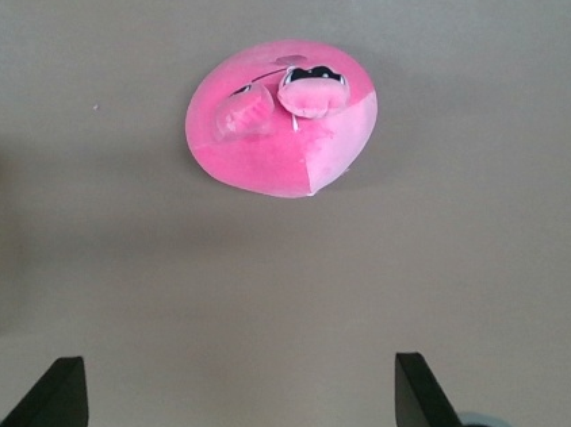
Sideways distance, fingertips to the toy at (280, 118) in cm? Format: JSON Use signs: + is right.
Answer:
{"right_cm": 1.7}
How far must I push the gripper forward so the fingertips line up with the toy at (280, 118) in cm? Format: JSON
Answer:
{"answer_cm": 28.0}
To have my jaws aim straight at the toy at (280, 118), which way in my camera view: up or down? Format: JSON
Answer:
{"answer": "up"}
